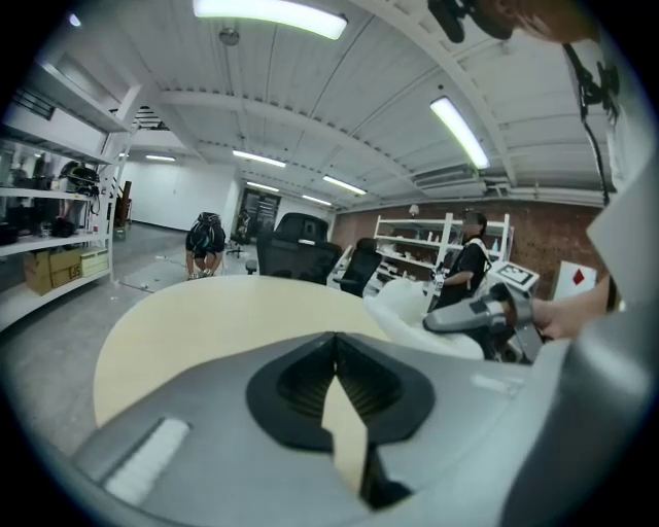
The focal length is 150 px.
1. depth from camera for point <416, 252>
2999 millimeters
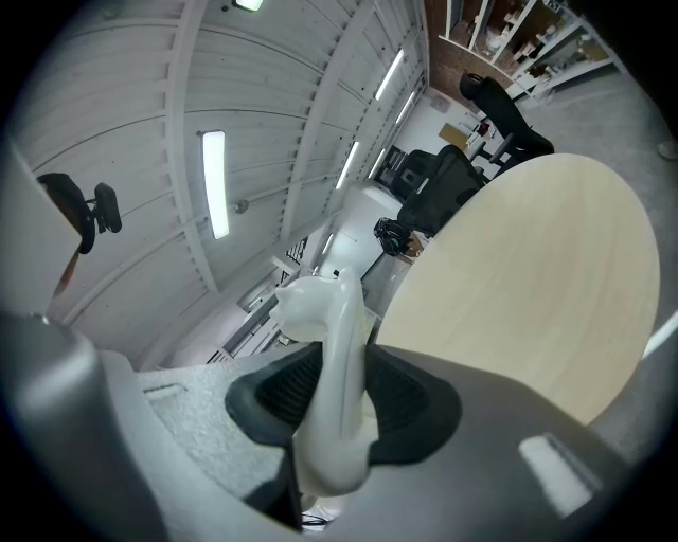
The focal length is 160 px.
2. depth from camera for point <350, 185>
4192 millimeters
